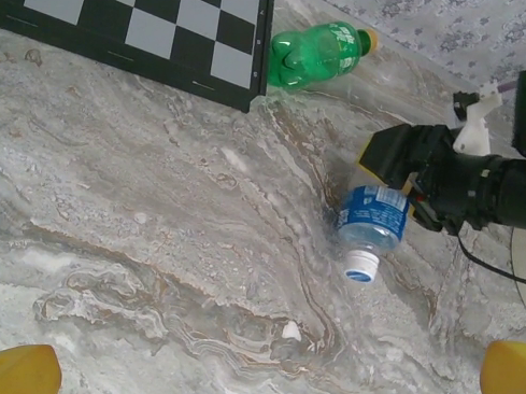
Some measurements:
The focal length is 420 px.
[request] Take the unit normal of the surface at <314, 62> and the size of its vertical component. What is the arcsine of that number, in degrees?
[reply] about 57 degrees
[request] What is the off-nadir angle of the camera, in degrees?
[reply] about 33 degrees
